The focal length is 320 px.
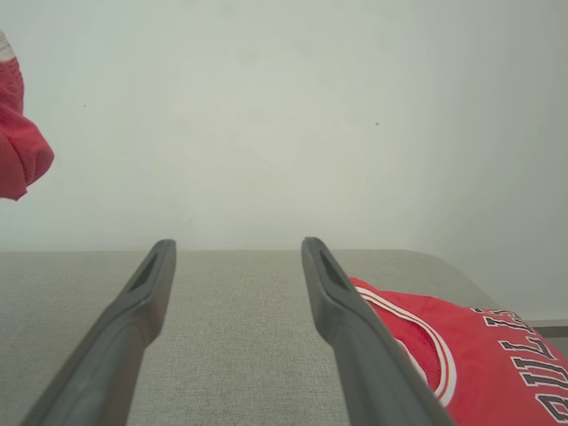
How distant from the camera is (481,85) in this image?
2.067 feet

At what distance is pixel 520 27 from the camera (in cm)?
60.0

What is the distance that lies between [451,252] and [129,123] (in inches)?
29.43

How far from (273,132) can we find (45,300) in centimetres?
47.8

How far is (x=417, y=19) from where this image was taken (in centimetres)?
58.8

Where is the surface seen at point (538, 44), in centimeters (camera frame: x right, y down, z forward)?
(45.5, -30.0, 61.1)

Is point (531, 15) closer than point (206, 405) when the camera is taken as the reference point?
No

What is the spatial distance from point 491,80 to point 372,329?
28.08 inches

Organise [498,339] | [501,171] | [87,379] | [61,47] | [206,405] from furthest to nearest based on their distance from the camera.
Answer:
[501,171]
[61,47]
[498,339]
[206,405]
[87,379]

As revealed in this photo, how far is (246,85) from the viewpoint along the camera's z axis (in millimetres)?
603

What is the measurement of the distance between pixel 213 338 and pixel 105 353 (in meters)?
0.289

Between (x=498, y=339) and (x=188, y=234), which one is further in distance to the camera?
(x=188, y=234)

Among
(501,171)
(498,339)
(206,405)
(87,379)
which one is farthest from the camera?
(501,171)

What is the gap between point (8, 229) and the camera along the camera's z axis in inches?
25.65

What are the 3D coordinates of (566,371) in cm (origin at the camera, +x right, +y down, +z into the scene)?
(26.8, 15.0, 30.1)

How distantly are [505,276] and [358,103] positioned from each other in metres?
0.537

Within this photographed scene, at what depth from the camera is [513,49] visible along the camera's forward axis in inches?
24.09

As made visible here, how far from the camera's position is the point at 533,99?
25.28 inches

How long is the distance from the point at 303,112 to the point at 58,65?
18.70 inches

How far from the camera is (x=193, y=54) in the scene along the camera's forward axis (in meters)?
0.579

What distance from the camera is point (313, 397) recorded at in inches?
10.76

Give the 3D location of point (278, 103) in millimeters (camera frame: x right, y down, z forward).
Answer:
(-13, -209, 617)

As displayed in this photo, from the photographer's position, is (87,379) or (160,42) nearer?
(87,379)
